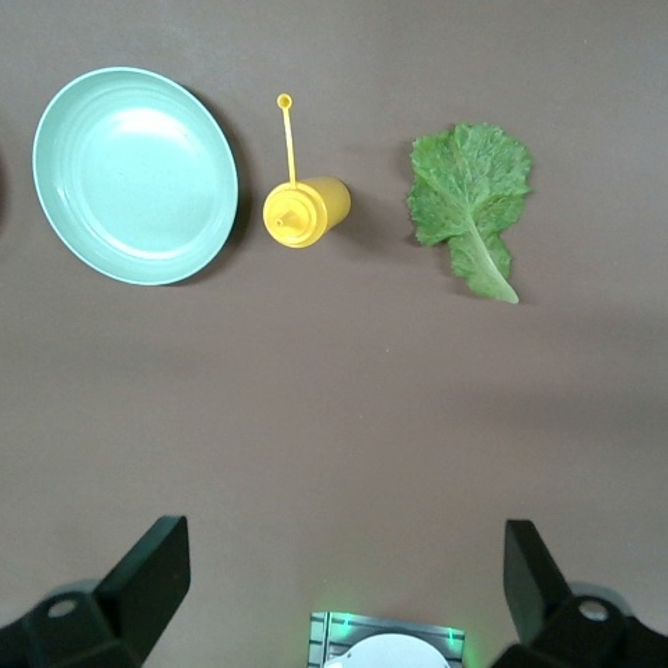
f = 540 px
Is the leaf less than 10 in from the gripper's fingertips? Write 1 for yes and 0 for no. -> 0
